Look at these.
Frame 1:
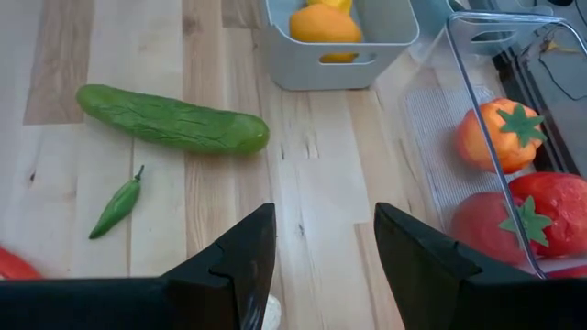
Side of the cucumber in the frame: left.
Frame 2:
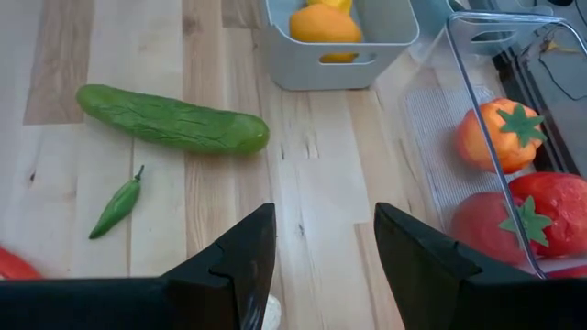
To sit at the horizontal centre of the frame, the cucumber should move right.
